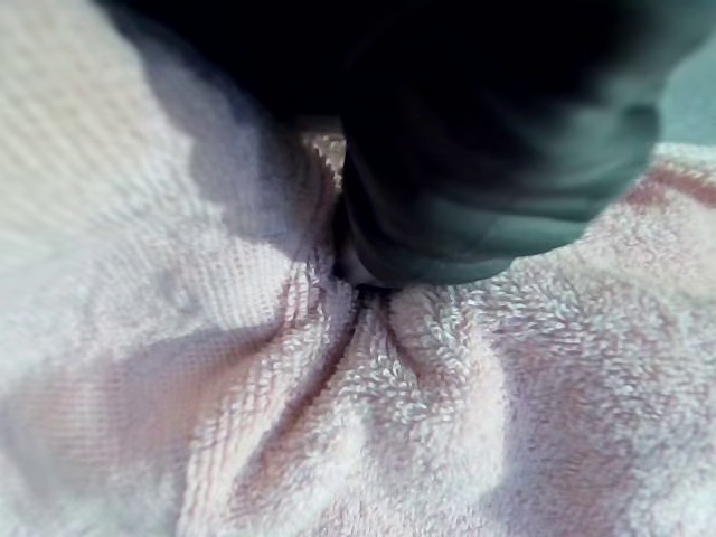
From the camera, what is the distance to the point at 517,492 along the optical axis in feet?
0.257

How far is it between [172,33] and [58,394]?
8.5cm

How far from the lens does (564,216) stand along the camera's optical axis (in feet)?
0.209

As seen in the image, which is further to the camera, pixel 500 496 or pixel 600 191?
pixel 500 496

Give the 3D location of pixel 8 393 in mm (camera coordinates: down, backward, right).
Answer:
(26, -79, -85)

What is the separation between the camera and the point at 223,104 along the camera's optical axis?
7.4 cm

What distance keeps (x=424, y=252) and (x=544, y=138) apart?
0.098 feet

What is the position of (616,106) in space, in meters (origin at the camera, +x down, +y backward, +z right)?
(-0.023, -0.045, 0.033)

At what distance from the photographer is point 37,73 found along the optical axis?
0.054 meters

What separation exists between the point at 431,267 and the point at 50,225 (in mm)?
75

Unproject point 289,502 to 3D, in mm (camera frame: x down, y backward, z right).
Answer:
(46, -71, -16)

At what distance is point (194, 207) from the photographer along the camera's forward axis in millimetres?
77

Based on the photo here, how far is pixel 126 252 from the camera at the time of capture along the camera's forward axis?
7.7 cm

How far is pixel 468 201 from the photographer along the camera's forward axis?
0.061 metres

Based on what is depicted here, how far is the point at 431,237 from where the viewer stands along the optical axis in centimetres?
6.9

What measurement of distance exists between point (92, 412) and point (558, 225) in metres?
0.112

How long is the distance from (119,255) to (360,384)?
61mm

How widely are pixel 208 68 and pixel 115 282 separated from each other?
0.052 meters

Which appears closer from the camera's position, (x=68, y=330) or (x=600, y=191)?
(x=600, y=191)

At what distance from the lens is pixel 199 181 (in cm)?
7.6
